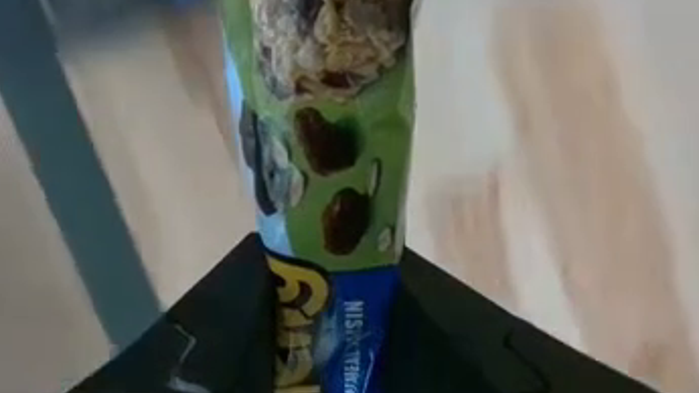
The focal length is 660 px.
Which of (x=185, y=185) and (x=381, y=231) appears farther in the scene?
(x=185, y=185)

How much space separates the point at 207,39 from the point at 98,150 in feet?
0.191

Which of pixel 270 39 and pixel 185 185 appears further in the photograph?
pixel 185 185

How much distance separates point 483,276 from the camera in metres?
0.267

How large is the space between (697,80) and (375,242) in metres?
0.222

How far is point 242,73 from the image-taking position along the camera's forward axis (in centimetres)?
7.8

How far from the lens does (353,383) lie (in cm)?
9.1

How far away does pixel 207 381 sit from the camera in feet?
0.199

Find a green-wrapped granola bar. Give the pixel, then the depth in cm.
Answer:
(331, 19), 7.3 cm

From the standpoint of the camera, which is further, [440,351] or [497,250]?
[497,250]

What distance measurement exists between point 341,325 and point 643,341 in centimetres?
23.1

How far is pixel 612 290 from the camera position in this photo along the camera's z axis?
276 mm

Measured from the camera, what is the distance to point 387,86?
0.252 ft

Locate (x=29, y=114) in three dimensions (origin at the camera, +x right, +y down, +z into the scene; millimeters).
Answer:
(-118, -30, 227)

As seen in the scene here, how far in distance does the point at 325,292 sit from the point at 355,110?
24 mm

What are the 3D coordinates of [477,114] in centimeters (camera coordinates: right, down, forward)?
(4.7, -3.1, 25.2)

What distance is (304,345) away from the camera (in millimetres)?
88

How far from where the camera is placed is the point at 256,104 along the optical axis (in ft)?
0.255
